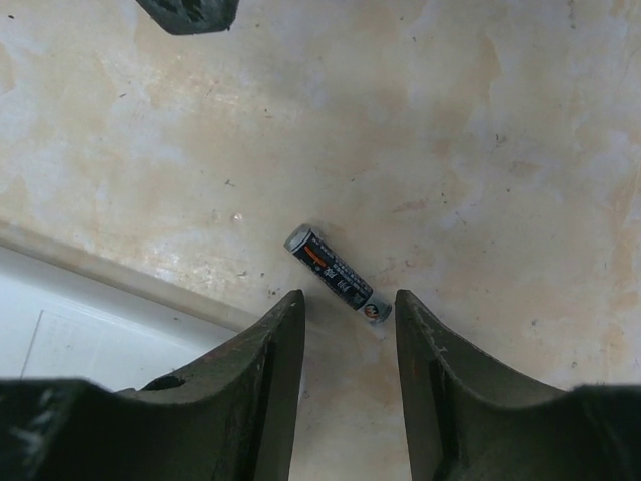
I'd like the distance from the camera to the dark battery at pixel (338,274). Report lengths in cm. 14.2 centimeters.
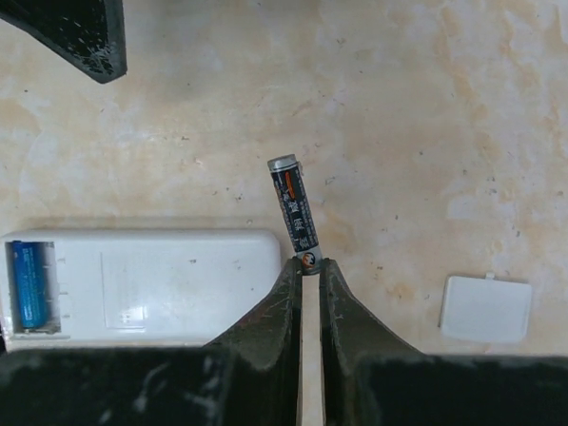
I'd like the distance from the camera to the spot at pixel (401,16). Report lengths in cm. 19.9 centimeters.
